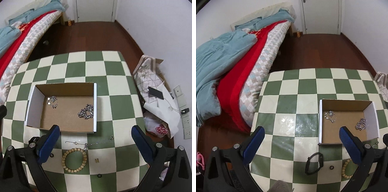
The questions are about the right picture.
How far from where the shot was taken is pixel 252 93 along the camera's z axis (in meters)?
0.415

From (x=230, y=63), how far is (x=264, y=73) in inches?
10.66

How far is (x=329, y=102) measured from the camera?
0.821 feet

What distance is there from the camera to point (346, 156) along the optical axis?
19.6 cm

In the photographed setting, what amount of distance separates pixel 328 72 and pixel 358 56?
130.5 centimetres

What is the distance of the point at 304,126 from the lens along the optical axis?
28.4cm

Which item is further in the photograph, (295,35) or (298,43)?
(295,35)

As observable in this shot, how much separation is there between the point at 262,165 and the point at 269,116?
18.7cm

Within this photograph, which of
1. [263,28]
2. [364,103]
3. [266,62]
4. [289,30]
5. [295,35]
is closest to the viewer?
[364,103]

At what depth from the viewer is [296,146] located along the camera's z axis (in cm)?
25.2

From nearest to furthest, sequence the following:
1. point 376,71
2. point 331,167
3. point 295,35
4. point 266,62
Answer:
point 331,167, point 266,62, point 376,71, point 295,35

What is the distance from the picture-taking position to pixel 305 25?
1635 mm

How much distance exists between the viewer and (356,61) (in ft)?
3.421

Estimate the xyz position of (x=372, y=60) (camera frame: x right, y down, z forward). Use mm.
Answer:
(1080, -514, 799)

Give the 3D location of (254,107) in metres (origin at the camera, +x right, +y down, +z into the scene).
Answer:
(-0.171, 0.048, 0.385)

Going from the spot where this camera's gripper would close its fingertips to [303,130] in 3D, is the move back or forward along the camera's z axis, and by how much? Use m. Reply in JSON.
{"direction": "forward", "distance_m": 0.147}

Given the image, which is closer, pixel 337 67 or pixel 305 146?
pixel 305 146

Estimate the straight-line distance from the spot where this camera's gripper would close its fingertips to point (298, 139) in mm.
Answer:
166

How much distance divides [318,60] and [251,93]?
1034 millimetres

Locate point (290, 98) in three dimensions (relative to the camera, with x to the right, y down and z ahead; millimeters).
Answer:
(-6, 8, 354)

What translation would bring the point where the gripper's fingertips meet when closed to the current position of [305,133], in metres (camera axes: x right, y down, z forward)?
(0.030, 0.078, 0.142)

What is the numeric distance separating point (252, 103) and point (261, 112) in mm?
80

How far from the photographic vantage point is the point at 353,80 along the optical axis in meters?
0.342

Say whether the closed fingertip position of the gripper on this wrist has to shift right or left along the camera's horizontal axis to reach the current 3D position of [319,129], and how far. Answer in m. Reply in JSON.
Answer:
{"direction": "right", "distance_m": 0.053}

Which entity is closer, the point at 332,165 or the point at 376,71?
the point at 332,165

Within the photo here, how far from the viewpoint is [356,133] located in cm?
22.5

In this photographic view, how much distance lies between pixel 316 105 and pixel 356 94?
178 mm
